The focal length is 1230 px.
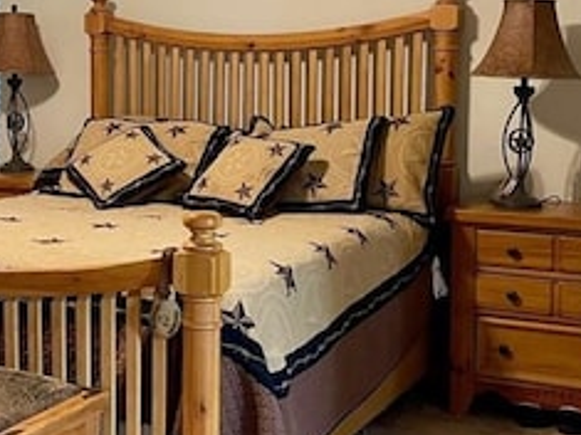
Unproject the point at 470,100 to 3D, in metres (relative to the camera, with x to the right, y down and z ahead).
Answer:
(0.66, -0.44, 4.67)

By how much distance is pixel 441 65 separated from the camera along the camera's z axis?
4.61 m

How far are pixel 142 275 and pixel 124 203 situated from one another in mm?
1582

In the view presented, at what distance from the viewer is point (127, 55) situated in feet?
17.0

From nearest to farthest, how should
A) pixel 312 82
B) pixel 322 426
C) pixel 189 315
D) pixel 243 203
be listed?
pixel 189 315 < pixel 322 426 < pixel 243 203 < pixel 312 82

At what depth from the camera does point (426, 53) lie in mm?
4678

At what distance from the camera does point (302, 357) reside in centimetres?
321

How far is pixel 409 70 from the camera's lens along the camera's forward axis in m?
4.72

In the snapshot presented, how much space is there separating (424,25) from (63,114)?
5.62 ft

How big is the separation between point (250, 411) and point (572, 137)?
2.09 meters

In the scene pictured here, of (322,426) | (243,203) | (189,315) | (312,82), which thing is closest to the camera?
(189,315)

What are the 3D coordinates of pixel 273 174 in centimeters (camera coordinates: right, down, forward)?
(-6, -15, 417)

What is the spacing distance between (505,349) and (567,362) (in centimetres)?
20

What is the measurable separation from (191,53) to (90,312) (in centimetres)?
238

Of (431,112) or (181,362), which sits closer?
(181,362)

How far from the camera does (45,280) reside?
112 inches

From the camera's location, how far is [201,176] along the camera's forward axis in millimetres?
4318

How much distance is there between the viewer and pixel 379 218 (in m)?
4.20

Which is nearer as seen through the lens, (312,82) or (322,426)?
(322,426)

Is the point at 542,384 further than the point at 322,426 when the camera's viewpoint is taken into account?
Yes

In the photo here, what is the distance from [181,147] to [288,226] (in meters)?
0.83

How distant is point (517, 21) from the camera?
13.9ft

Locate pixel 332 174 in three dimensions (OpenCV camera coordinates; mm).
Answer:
(141, -150, 4303)
